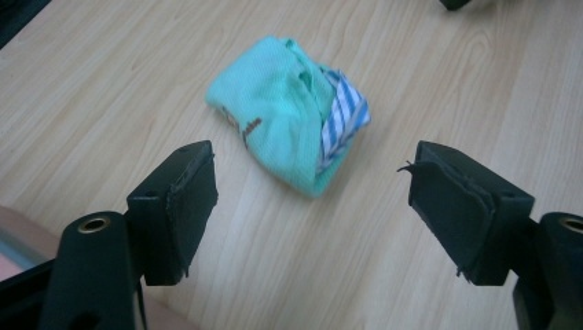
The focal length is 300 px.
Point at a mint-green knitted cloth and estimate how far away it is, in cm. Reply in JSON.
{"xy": [272, 92], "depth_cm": 23.4}
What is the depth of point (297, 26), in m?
0.295
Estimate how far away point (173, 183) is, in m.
0.075
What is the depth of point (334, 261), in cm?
20.6
